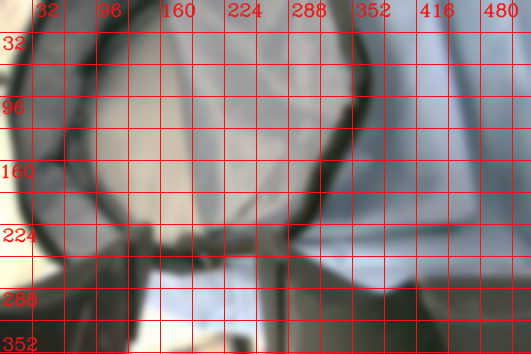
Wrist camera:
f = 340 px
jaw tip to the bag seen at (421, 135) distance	6 inches.
